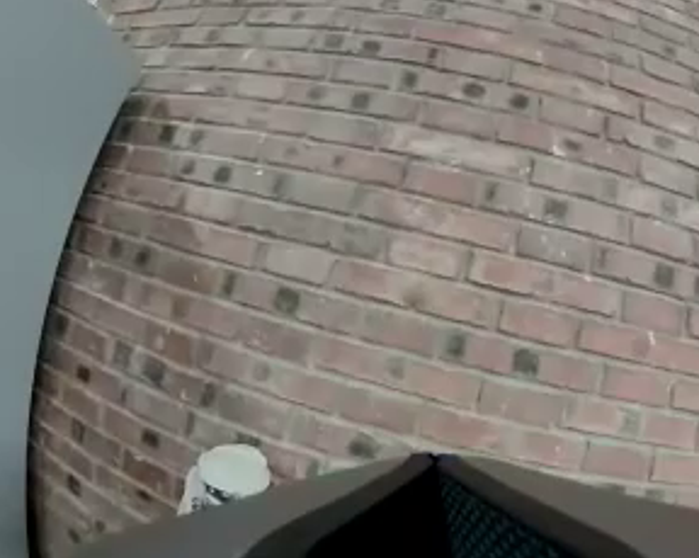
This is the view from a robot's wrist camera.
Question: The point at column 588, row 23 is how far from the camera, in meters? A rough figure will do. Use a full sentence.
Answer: Relative to the camera, the point at column 588, row 23 sits at a depth of 0.51 m.

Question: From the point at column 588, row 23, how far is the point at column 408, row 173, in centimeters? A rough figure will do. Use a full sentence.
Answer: The actual distance between the point at column 588, row 23 and the point at column 408, row 173 is close to 47 cm.

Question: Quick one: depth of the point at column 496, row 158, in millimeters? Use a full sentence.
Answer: Measured from the camera, the point at column 496, row 158 is 508 mm away.

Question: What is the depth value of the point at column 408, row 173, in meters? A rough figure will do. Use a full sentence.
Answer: The point at column 408, row 173 is at a depth of 0.54 m.

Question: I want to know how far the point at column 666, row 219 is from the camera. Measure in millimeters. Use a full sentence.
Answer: Along the camera's viewing axis, the point at column 666, row 219 is 432 mm out.

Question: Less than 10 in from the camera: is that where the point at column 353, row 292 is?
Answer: no

